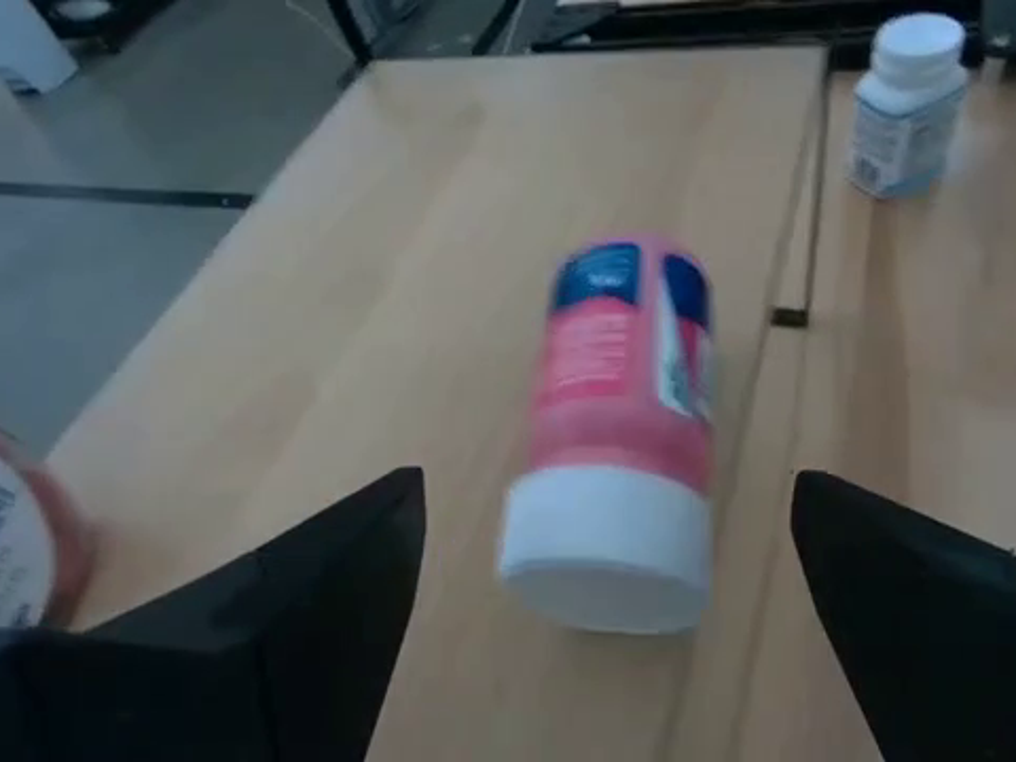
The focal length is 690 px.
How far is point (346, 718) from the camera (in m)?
0.07
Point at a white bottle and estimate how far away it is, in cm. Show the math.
Pixel: (911, 87)
Edges: (855, 91), (955, 118)
Apparent size = √((955 − 855)² + (118 − 91)²) = 104 px
Physical size ≈ 5.4 cm
Depth = focal length × physical size ÷ apparent size = 690 × 5.4 ÷ 104 = 35.8 cm
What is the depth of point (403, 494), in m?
0.09
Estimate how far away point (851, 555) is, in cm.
9.0
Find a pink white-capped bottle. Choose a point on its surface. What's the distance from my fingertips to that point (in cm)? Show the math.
Where the fingertips would meet: at (624, 507), depth ≈ 11.0 cm
Pink white-capped bottle: at (606, 536), depth ≈ 10.9 cm
Ahead = object depth − fingertip depth = 10.9 − 11.0 = -0.1 cm
Right of the fingertips ≈ -0.3 cm
Down from the fingertips ≈ 0.5 cm
Distance = √(ahead² + right² + down²) = √((-0.1)² + (-0.3)² + 0.5²) = 0.6 cm
